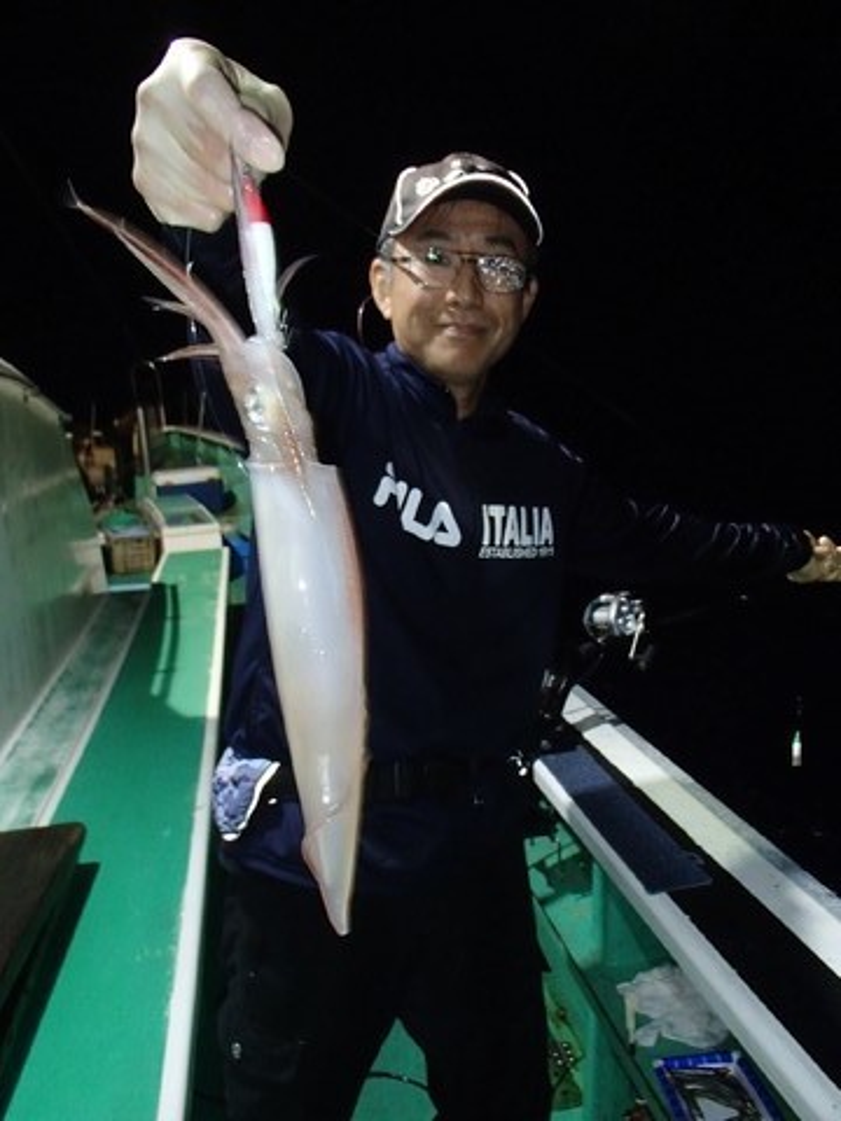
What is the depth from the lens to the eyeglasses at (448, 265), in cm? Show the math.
Opposite edges: (383, 259), (527, 270)
Real size across the view ≈ 15.8 cm
Size in the image = √((527 - 383)² + (270 - 259)²) = 144 px
Focal length ≈ 910 px
Distance from the camera = focal length × real size / size in the image = 910 × 15.8 / 144 = 99.8 cm
